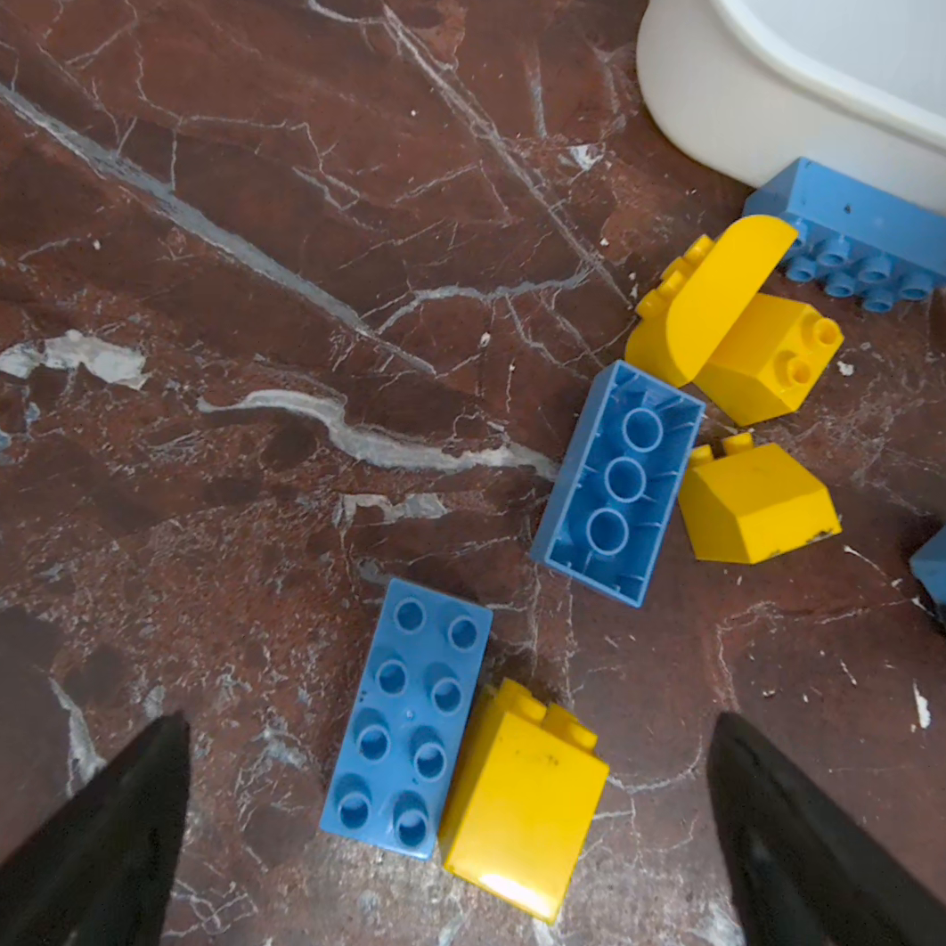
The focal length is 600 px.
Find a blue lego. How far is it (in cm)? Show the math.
Position in the image: (428, 639)
Edge pixels: (355, 703), (462, 734)
Span in pixels = sqrt((462 - 355)**2 + (734 - 703)**2) = 111 px
True span ~ 3.1 cm
Depth = focal length * true span / span in pixels = 600 * 3.1 / 111 = 16.8 cm
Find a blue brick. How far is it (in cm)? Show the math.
Position in the image: (619, 483)
Edge pixels: (584, 582), (659, 380)
Span in pixels = sqrt((659 - 584)**2 + (582 - 380)**2) = 215 px
True span ~ 6.6 cm
Depth = focal length * true span / span in pixels = 600 * 6.6 / 215 = 18.4 cm
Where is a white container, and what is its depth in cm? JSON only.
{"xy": [933, 37], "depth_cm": 25.5}
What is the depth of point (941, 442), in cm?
22.6
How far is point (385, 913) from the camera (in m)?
0.176
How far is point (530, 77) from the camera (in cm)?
23.0
